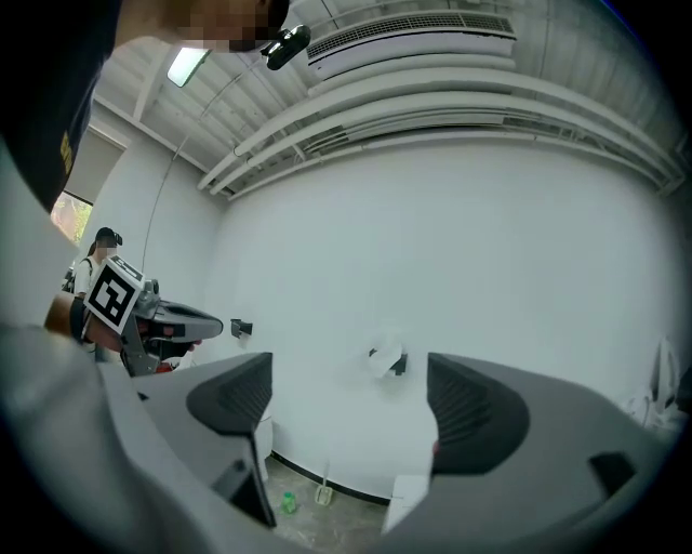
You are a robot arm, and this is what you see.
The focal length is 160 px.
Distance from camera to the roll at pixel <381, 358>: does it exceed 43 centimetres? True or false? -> True.
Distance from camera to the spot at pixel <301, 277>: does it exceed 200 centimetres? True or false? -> False.
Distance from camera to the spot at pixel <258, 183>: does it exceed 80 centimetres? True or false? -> True.
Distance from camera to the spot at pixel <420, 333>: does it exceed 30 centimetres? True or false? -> True.
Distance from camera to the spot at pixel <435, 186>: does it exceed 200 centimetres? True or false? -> False.
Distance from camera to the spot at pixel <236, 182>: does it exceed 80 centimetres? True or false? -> True.
